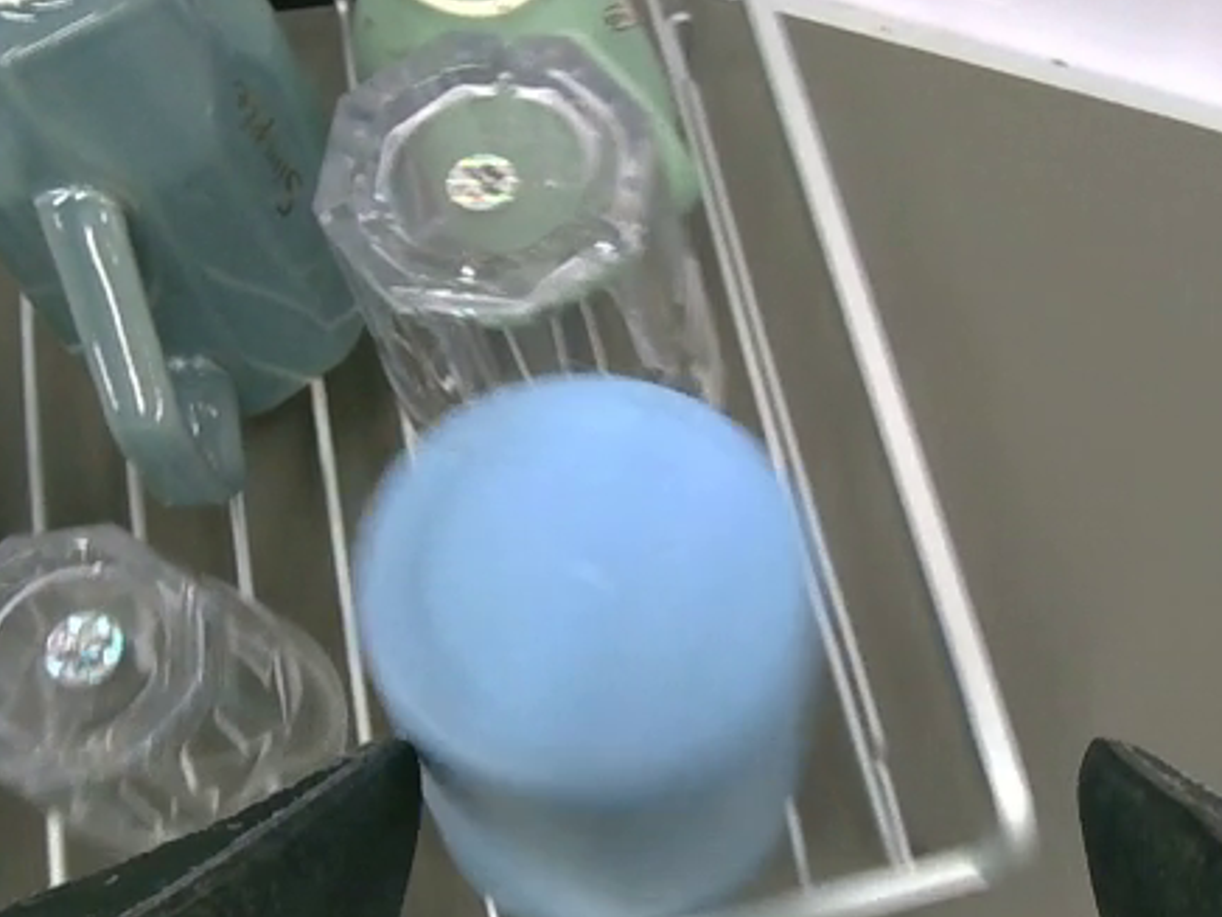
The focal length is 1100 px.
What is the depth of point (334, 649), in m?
0.306
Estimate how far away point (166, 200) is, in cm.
22.0
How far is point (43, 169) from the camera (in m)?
0.205
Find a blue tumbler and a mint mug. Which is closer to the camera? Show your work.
Blue tumbler: at (587, 612), depth ≈ 13.7 cm
Mint mug: at (99, 88), depth ≈ 20.0 cm
Compare the depths: 13.7 < 20.0
Closer to the camera: blue tumbler
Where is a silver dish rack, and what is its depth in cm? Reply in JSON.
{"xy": [909, 817], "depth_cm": 31.4}
